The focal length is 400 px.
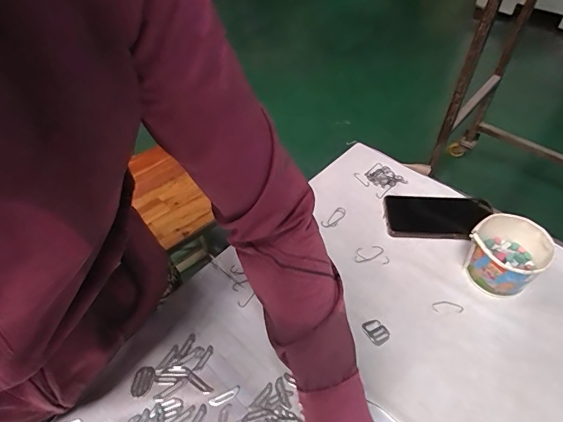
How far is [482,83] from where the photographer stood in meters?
1.742

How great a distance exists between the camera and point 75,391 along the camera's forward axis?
1.292 feet

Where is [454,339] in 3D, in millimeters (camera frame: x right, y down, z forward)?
(219, 162, 509)

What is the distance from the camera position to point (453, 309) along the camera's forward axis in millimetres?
533

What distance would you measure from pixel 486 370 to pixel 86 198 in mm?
480

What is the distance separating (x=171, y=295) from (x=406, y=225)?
36.3 centimetres

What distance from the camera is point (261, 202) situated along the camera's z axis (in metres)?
0.315

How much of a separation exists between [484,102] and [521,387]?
1.502 meters

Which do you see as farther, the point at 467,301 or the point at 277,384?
the point at 467,301

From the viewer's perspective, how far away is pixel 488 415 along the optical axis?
0.451 meters

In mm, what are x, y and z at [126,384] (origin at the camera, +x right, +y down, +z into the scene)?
(-180, 202, 469)

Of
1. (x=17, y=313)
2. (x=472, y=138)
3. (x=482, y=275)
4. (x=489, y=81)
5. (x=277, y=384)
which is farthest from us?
(x=472, y=138)

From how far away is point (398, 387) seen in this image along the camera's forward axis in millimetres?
468

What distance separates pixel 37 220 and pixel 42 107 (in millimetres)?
68

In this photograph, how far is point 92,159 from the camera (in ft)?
0.749

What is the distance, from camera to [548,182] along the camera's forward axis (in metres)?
1.816

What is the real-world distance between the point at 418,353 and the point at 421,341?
1.6 cm

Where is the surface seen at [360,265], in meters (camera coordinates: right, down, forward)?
(0.112, 0.078, 0.578)

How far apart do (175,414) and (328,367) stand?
8.49 inches

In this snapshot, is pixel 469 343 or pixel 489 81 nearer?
pixel 469 343

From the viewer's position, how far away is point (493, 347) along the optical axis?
0.503 m

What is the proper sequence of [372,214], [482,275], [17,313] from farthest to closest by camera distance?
[372,214] > [482,275] > [17,313]

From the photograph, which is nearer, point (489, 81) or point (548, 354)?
point (548, 354)
